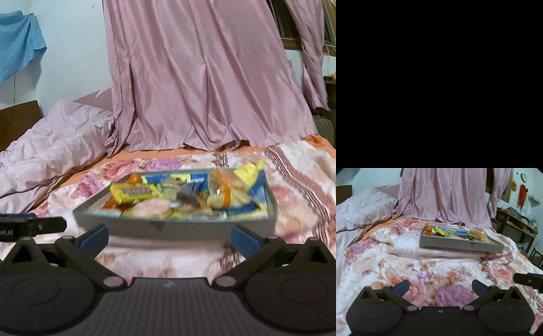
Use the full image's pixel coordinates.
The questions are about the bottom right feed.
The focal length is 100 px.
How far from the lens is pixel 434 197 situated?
35.89 inches

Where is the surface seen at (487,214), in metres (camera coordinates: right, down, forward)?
(0.595, -0.546, 1.041)

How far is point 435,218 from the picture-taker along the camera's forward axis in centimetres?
89.0

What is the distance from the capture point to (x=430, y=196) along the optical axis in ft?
2.963

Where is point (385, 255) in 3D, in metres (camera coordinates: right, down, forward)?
(-0.218, -0.007, 0.337)

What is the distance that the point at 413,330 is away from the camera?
39 millimetres

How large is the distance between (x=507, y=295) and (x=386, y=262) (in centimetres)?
32.8

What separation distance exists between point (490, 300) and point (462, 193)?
116.3cm

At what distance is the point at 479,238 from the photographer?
42.4 centimetres

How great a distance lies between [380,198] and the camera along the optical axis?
0.819 m

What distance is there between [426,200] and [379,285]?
3.213ft

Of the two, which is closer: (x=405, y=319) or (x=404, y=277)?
(x=405, y=319)

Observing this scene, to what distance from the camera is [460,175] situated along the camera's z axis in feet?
2.644

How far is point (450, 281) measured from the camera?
312 millimetres

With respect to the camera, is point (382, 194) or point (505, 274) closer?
point (505, 274)

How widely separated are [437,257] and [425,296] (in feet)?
0.549

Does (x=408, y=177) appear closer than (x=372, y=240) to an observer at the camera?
No
